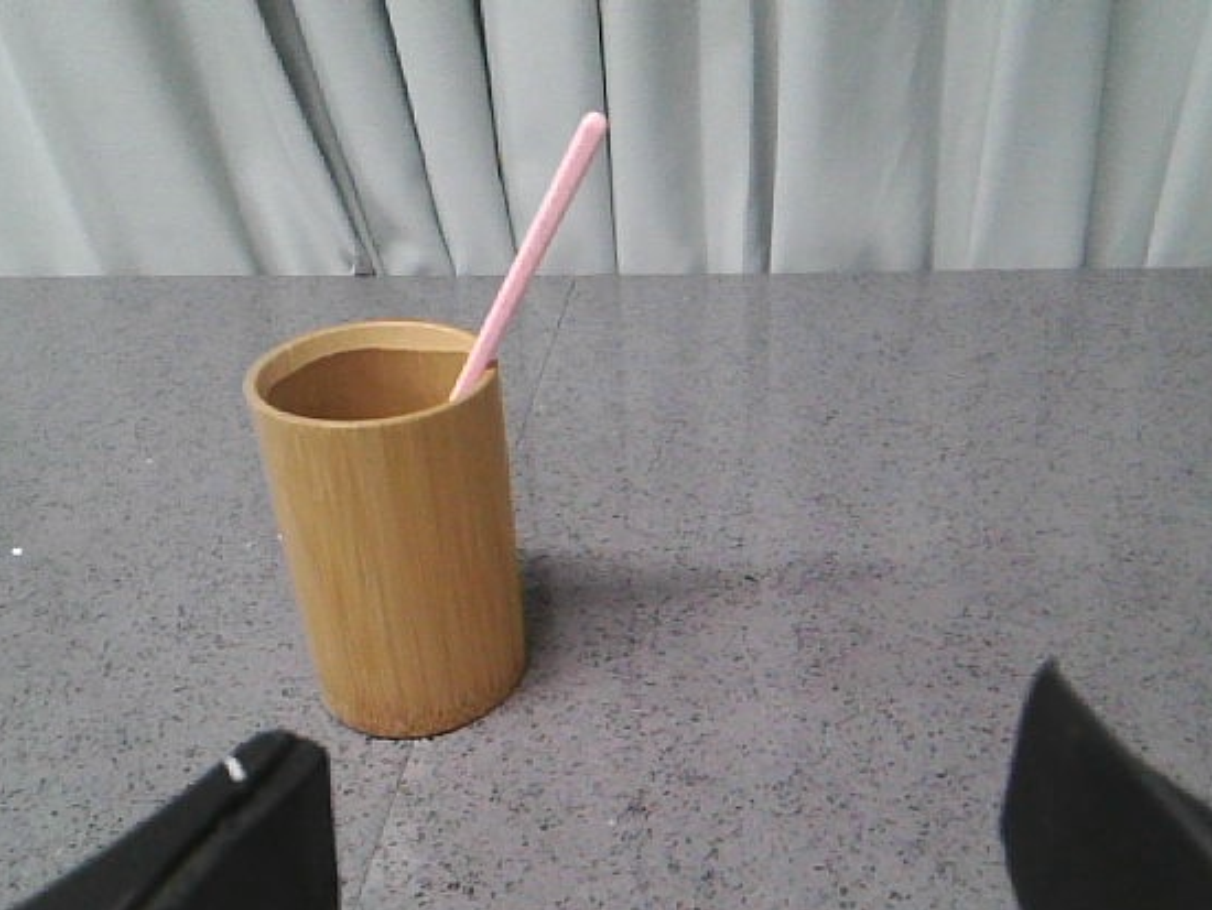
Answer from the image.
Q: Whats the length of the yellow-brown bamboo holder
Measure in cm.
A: 15.0
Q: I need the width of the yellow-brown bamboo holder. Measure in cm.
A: 7.6
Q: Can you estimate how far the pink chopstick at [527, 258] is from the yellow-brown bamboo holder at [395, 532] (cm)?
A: 9.7
